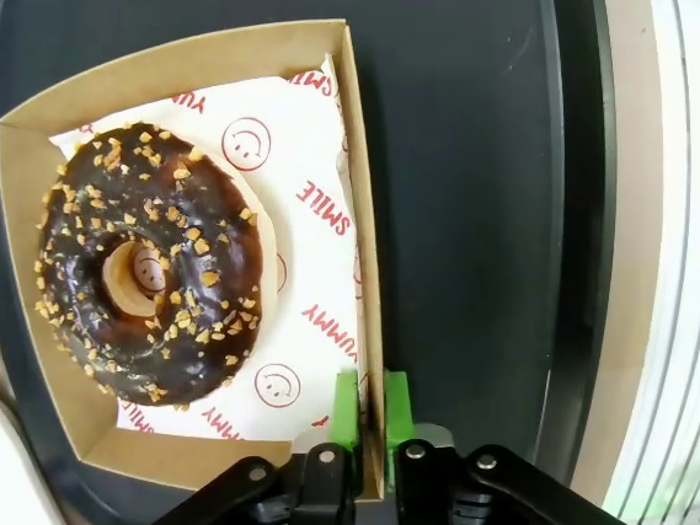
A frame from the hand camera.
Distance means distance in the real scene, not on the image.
Q: Report the point-to-point distance between the spot at (123, 373) and the spot at (426, 288).
A: 10.6cm
Q: Give the depth of the spot at (432, 375) relative to the camera.
A: 15.9cm
Q: How much distance lies between the spot at (432, 375) and the spot at (204, 455), point to point?
A: 9.3cm
